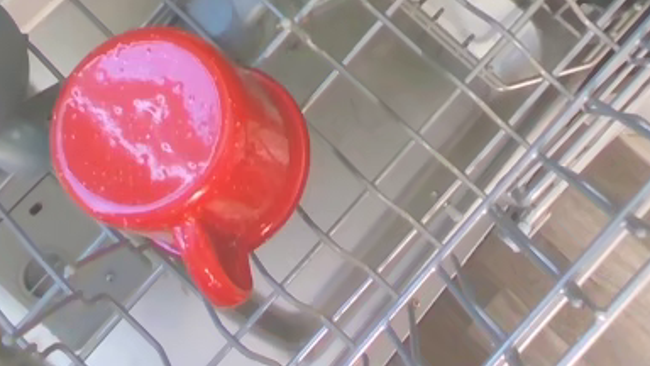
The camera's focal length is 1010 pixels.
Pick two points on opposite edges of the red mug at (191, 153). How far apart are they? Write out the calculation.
Actual size: about 11.2 cm
Edge pixels: (75, 70), (284, 221)
Apparent size = sqrt((284 - 75)^2 + (221 - 70)^2) = 258 px
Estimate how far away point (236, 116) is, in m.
0.385
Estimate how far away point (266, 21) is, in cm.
49.8
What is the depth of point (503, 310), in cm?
112.2
